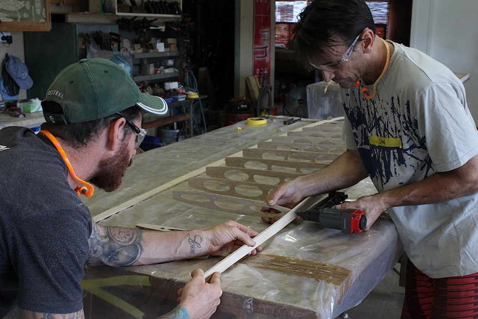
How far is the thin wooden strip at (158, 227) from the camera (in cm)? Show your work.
Edge pixels: (135, 224), (184, 230)
Physical size ≈ 21.7 cm
Apparent size = sqrt((184 - 135)^2 + (230 - 224)^2) = 49 px
Focal length ≈ 500 px
Depth = focal length * physical size / apparent size = 500 * 21.7 / 49 = 221.4 cm
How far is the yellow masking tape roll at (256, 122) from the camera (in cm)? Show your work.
Edge pixels: (246, 121), (267, 121)
Physical size ≈ 19.6 cm
Apparent size = 267 - 246 = 21 px
Depth = focal length * physical size / apparent size = 500 * 19.6 / 21 = 466.7 cm
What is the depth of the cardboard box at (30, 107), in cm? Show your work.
Edge pixels: (19, 108), (41, 105)
Physical size ≈ 21.9 cm
Apparent size = sqrt((41 - 19)^2 + (108 - 105)^2) = 22 px
Depth = focal length * physical size / apparent size = 500 * 21.9 / 22 = 497.7 cm
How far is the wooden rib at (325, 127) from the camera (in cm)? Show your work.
Edge pixels: (303, 128), (342, 128)
Physical size ≈ 33.6 cm
Apparent size = 342 - 303 = 39 px
Depth = focal length * physical size / apparent size = 500 * 33.6 / 39 = 430.8 cm
